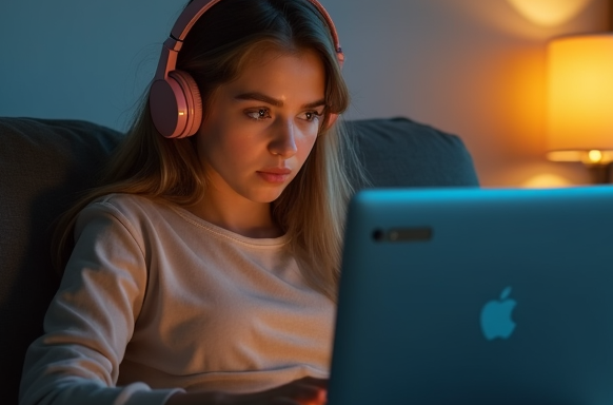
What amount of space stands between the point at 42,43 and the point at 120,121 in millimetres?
248

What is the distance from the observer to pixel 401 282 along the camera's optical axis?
782 millimetres

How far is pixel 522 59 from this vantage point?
2881 millimetres

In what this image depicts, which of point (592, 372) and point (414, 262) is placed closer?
point (414, 262)

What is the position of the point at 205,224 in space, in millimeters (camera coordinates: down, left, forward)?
(34, 158, 1385)

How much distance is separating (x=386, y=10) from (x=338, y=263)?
1233mm

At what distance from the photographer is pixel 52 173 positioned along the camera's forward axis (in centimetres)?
140

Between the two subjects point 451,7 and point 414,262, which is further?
point 451,7

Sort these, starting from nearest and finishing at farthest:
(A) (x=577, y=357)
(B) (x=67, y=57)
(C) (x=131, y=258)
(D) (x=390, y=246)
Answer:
(D) (x=390, y=246) → (A) (x=577, y=357) → (C) (x=131, y=258) → (B) (x=67, y=57)

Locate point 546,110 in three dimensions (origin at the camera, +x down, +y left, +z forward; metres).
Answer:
(-0.30, -0.78, 2.86)

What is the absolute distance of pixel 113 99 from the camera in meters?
2.01

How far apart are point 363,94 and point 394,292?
1770mm

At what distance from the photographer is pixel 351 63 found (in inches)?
97.5

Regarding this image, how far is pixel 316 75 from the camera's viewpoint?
1.40 meters

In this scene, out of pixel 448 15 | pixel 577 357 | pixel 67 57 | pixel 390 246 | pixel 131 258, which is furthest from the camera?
pixel 448 15

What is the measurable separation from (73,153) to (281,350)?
48 centimetres

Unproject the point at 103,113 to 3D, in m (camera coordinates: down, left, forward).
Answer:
(-0.20, 0.46, 2.01)

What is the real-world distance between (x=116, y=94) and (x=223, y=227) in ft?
2.32

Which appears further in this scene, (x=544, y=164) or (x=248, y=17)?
(x=544, y=164)

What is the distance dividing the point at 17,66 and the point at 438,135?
923mm

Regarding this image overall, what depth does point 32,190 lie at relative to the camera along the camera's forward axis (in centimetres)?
137

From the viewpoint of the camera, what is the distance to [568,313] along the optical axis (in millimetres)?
895

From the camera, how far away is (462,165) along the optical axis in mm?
1938
